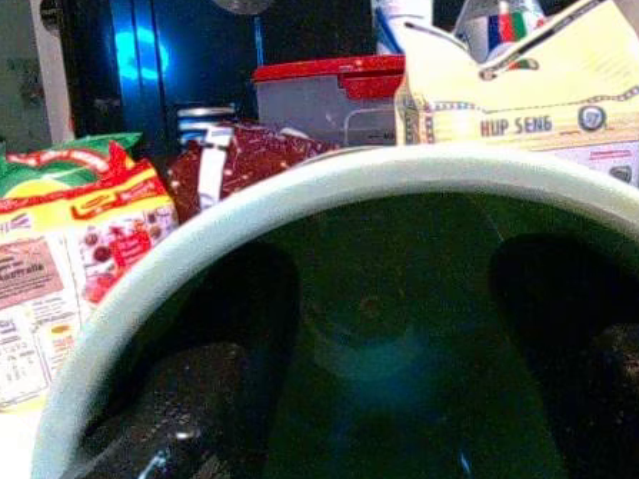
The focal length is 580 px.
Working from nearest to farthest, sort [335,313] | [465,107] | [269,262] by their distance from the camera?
[269,262] → [335,313] → [465,107]

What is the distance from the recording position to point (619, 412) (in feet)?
0.199

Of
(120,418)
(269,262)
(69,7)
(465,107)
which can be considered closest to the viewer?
(120,418)

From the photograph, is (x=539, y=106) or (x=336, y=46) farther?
(x=336, y=46)

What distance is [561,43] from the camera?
38.2cm

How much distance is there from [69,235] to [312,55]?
288 millimetres

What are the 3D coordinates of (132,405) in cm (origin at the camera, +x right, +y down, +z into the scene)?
(-2.1, 1.8, 6.5)

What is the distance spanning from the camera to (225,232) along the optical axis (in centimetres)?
6.5

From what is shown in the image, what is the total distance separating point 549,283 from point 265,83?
46.3 cm

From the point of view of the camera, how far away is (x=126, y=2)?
0.527 metres

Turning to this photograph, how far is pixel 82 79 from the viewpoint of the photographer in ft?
1.791

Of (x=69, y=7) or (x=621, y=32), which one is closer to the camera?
(x=621, y=32)

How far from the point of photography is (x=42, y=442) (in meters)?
0.068

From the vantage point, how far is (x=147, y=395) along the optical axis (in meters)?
0.065

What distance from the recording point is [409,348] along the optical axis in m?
0.134

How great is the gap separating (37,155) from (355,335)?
0.452 metres

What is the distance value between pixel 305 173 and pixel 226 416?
0.092 feet

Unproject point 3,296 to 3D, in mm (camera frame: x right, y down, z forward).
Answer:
(-200, 36, 378)

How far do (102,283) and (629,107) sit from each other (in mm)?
364

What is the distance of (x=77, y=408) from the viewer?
6.7 cm

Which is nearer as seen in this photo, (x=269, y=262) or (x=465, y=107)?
(x=269, y=262)

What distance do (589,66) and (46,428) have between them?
1.279 ft

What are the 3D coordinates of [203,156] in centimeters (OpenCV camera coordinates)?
(-8.6, -6.2, 43.4)
